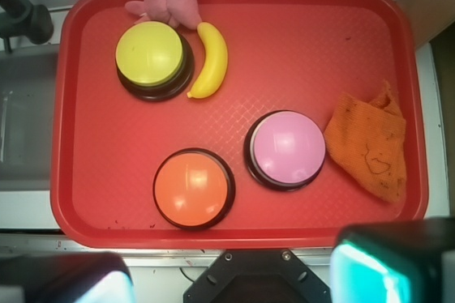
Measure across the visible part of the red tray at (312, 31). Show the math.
True span ≈ 41.9 cm
Opposite edges: (54, 116), (422, 116)
Span in pixels = 422 - 54 = 368 px
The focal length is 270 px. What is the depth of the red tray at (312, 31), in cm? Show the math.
Depth = focal length · true span / span in pixels = 270 · 41.9 / 368 = 30.7 cm
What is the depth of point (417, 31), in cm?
28.8
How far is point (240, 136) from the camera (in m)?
0.306
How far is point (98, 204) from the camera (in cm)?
30.2
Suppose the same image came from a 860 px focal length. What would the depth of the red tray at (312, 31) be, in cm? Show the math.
Depth = focal length · true span / span in pixels = 860 · 41.9 / 368 = 97.9 cm
